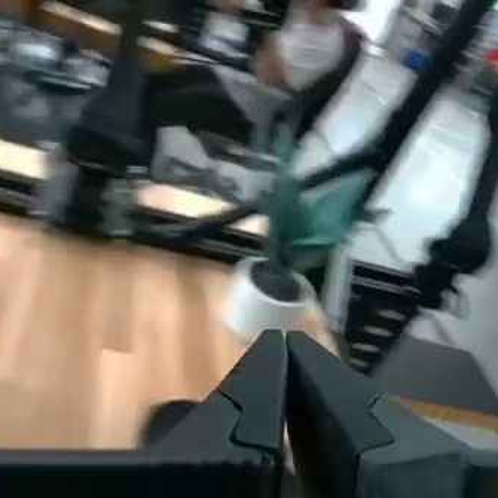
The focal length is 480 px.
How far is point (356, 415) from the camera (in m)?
0.07
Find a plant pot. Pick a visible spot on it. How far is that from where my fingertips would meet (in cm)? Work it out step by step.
Where the fingertips would meet: at (293, 355), depth ≈ 11.0 cm
Plant pot: at (266, 305), depth ≈ 58.2 cm
Ahead = object depth - fingertip depth = 58.2 - 11.0 = 47.2 cm
Right of the fingertips ≈ 1.2 cm
Down from the fingertips ≈ 2.2 cm
Straight-line distance = sqrt(ahead^2 + right^2 + down^2) = sqrt(47.2^2 + 1.2^2 + 2.2^2) = 47.3 cm
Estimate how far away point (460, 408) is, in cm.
209.9
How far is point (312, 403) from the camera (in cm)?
8.0
